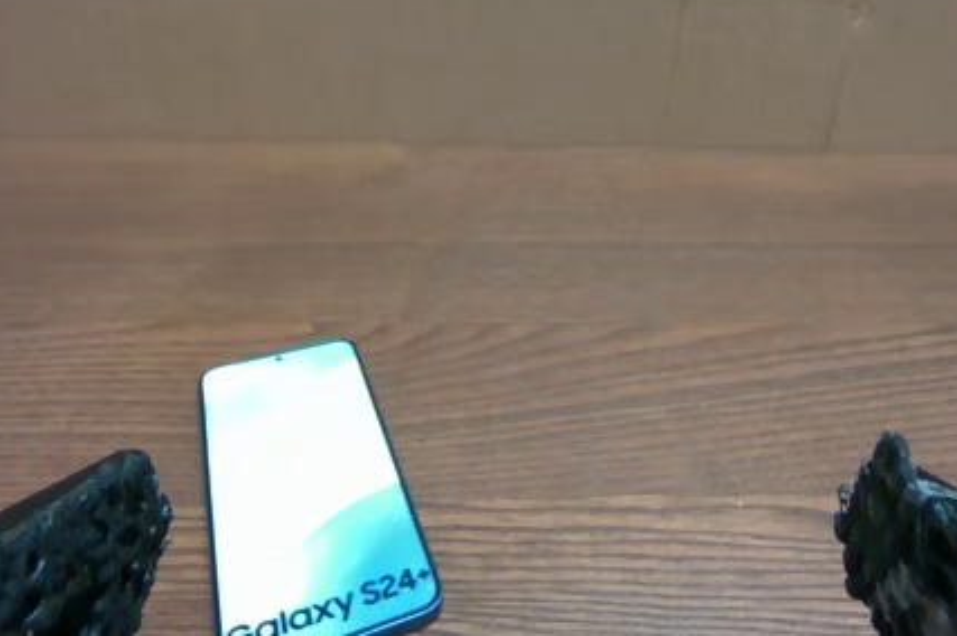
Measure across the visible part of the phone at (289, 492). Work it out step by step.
Actual size ≈ 7.7 cm
Edge pixels: (208, 499), (405, 484)
Size in the image = √((405 - 208)² + (499 - 484)²) = 198 px
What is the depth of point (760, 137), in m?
0.630
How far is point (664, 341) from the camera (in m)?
0.393
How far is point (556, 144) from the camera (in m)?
0.621
